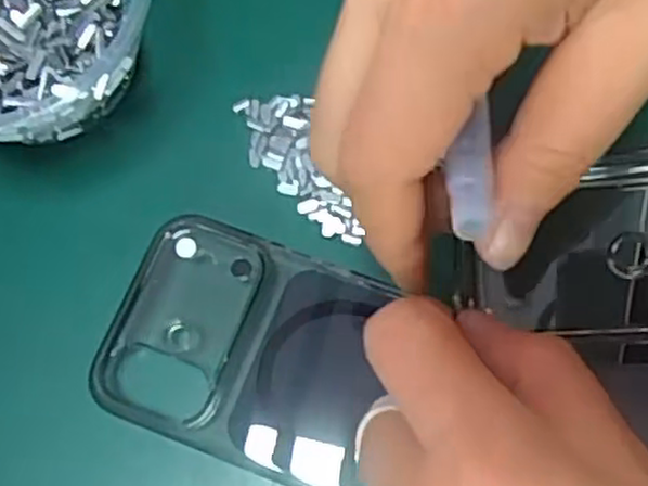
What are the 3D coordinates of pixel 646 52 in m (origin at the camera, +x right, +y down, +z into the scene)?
(0.064, -0.038, 0.153)

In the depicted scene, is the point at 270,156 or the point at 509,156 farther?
the point at 270,156

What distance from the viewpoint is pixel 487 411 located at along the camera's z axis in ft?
0.477

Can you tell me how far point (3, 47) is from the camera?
11.95 inches

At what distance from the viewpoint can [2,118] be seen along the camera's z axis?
286mm

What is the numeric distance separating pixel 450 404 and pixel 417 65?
0.210 feet

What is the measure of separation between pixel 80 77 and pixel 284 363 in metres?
0.127

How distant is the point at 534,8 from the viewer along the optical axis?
14.2 centimetres

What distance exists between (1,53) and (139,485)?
0.540 ft

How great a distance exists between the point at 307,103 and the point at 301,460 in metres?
0.281

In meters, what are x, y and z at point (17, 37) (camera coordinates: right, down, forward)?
(-0.112, -0.076, 0.305)

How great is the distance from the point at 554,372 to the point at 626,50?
0.224 feet

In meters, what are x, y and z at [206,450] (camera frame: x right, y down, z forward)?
(-0.038, 0.069, 0.260)

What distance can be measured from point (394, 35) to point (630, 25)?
0.047 m

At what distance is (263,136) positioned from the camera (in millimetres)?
299

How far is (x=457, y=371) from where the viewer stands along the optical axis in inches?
5.99

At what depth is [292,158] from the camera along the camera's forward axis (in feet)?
0.961

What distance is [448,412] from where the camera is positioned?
0.147 metres

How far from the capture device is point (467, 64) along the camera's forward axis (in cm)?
14.7
